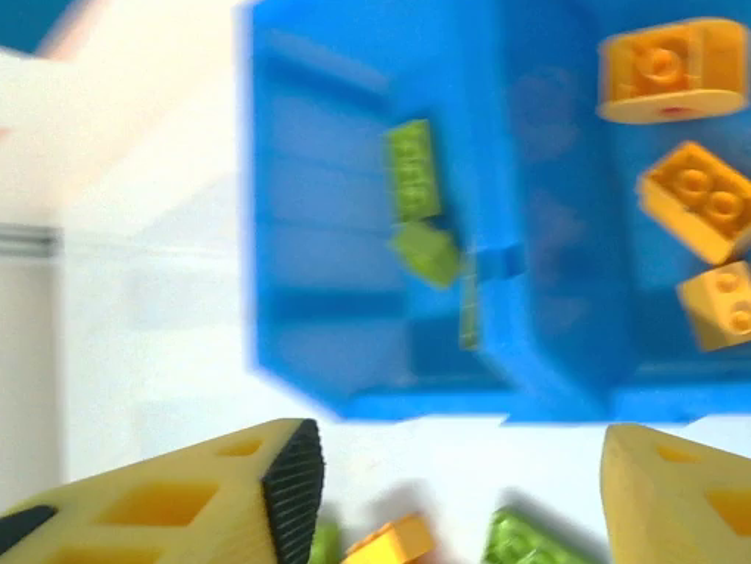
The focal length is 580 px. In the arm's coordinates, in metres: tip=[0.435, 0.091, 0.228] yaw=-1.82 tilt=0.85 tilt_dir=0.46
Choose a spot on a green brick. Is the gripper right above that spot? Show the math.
Green brick: pixel (413, 173)
Where the gripper would land: (718, 370)
Gap right in the picture ≈ -0.179 m
Gap up in the picture ≈ 0.113 m
Picture right, in the arm's axes = (cos(yaw), sin(yaw)) = (cos(-1.82), sin(-1.82)) = (-0.247, -0.969)
Picture up, in the arm's axes = (-sin(yaw), cos(yaw)) = (0.969, -0.247)
Move = gap right × picture right + gap up × picture up = -0.179 × (-0.247, -0.969) + 0.113 × (0.969, -0.247) = (0.154, 0.146) m
Goal = tip + move = (0.435, 0.091) + (0.154, 0.146) = (0.589, 0.237) m
Length of the move = √(0.154² + 0.146²) = 0.212 m
Lined up (within 0.02 m)? 0.212 ≥ 0.02, so no
